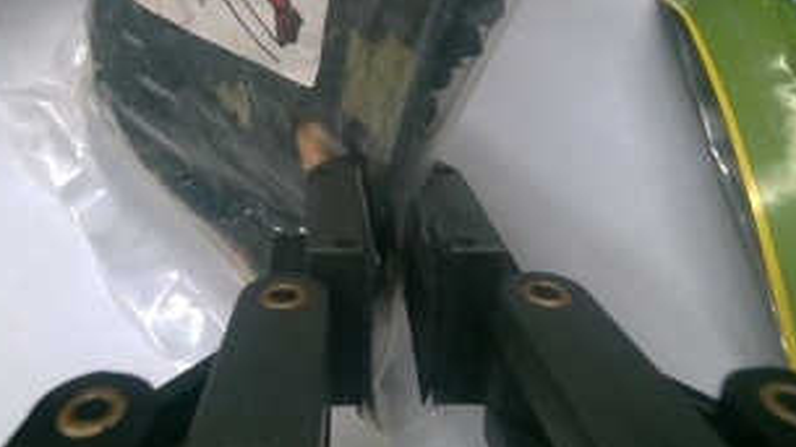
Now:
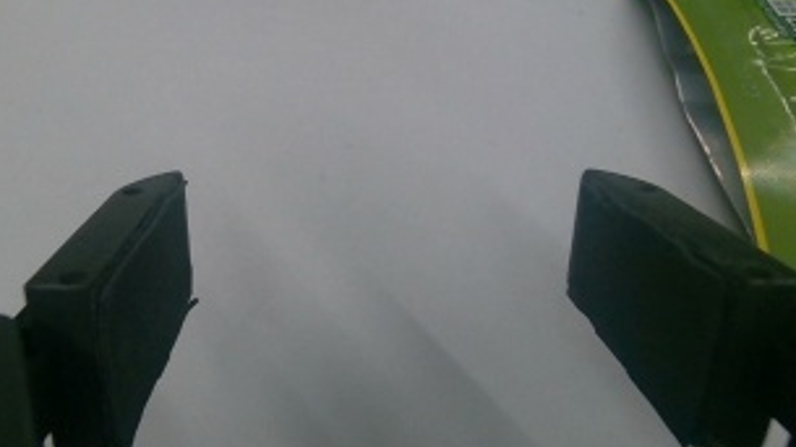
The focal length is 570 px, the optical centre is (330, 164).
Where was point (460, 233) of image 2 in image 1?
hidden
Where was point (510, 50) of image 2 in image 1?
[508, 92]
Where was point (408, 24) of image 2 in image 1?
hidden
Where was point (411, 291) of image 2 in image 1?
hidden
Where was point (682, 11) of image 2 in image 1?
[701, 34]
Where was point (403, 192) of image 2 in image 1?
hidden
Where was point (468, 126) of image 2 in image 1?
hidden
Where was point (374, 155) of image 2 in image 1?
hidden
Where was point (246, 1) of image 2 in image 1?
hidden
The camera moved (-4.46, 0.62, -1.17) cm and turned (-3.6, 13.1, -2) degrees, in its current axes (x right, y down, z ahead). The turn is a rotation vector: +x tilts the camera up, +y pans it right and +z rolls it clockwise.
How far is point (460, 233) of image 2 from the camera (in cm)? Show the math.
Same point in image 1: hidden, so can't triangulate
Estimated depth: about 14.6 cm
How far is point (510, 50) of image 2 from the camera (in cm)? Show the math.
Same point in image 1: (508, 92)
Lens distortion: small
Corrected for the turn = (508, 92) rotated by (3.6, -13.1, 2) degrees = (376, 63)
Parallax in x = 376 - 510 = -134 px
Pixels from centre = 376 - 330 = 46 px
Depth = (focal length * move right - pixels from centre * move ahead) / parallax = (570 * (-4.46) - 46 * (-1.17)) / (-134) = (-2542.2 - (-53.82)) / (-134) = -2488.38 / (-134) = 18.6 cm
